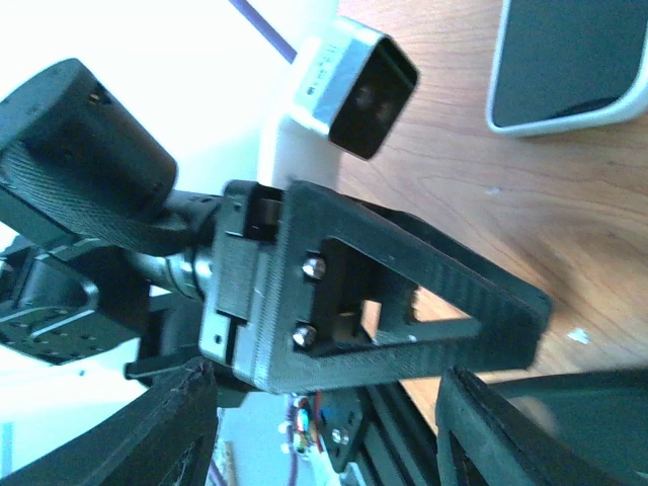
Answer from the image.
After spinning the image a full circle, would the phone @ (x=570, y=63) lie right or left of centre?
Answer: right
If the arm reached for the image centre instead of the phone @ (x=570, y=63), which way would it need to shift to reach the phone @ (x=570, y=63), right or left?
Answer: right
